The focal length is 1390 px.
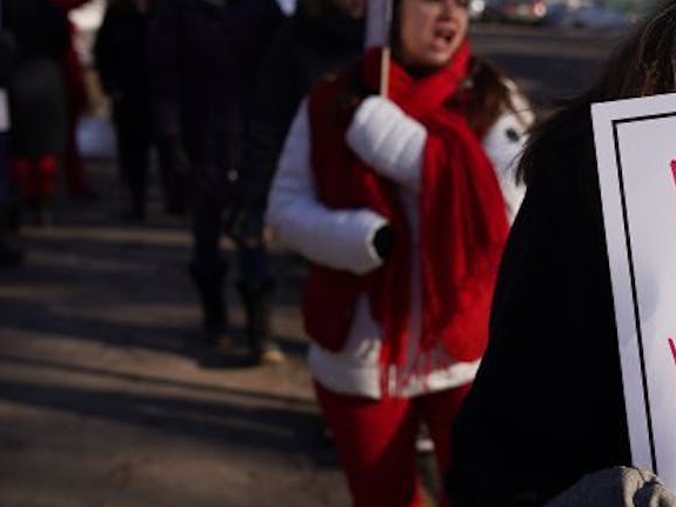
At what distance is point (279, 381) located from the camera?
6.08 metres

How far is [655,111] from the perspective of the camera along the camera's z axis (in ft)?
4.34

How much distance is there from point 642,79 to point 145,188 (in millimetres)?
9486

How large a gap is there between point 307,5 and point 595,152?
3.44m

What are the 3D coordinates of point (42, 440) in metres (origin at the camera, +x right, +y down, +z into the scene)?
(-1.13, 0.72, 5.48)

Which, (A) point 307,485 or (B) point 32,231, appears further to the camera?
(B) point 32,231

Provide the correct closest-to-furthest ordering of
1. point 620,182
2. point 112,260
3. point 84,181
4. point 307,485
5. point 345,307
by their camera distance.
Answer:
point 620,182 → point 345,307 → point 307,485 → point 112,260 → point 84,181

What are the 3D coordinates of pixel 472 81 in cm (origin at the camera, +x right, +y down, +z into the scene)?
(32, -41, 329)

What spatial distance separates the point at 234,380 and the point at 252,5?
5.82ft

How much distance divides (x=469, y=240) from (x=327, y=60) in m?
1.85

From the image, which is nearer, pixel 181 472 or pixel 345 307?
pixel 345 307

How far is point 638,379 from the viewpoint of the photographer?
129 cm

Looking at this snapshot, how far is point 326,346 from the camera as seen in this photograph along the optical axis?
3.24 m

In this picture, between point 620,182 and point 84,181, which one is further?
point 84,181

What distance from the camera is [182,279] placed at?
27.3 ft

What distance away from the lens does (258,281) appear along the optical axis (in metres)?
6.23

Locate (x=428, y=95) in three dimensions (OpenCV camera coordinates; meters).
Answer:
(0.21, -0.36, 3.19)

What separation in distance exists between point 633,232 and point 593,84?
13.8 inches

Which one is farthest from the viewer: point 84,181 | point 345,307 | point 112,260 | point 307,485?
point 84,181

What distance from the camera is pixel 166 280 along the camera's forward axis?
27.3 feet

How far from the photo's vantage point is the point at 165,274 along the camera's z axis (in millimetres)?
8488

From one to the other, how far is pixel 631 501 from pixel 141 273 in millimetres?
7422

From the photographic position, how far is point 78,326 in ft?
23.8
